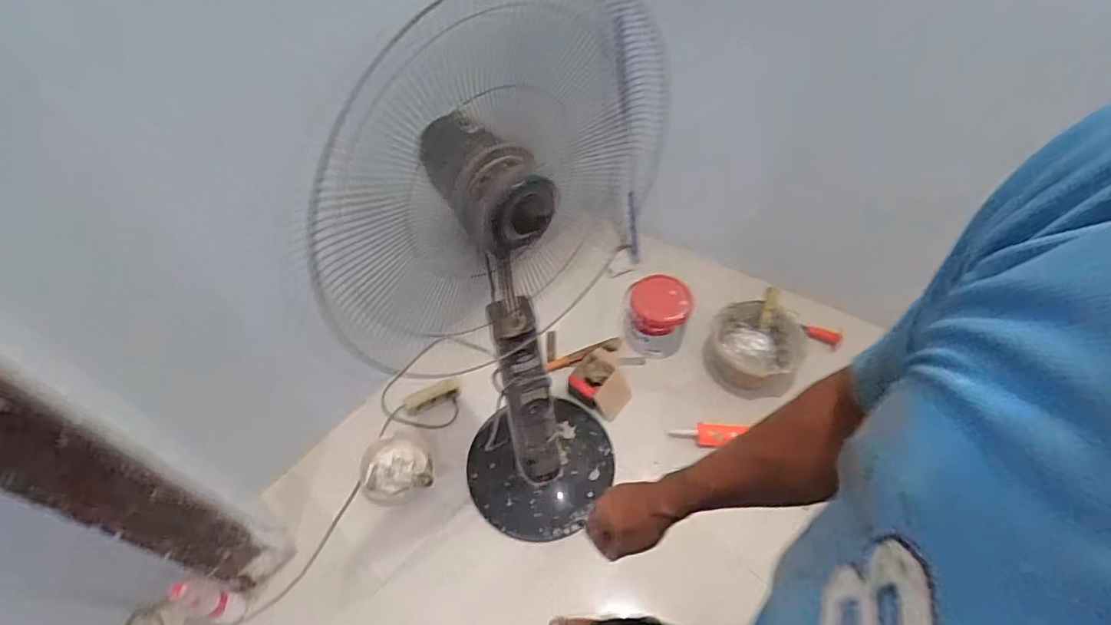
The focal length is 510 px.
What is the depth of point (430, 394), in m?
1.443
